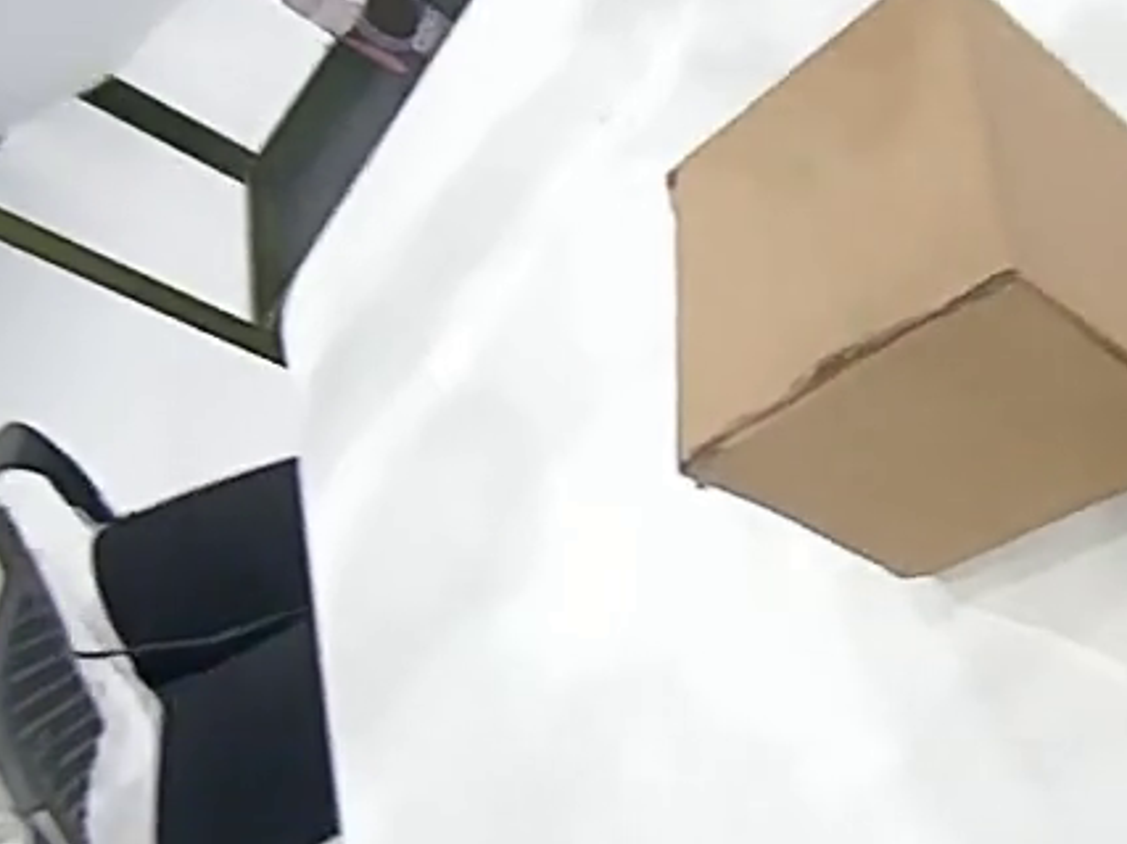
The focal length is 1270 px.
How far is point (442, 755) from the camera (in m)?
0.440
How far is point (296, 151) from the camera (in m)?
1.046
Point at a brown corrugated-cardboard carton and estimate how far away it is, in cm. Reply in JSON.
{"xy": [940, 315], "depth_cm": 21.8}
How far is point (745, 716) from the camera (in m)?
0.336
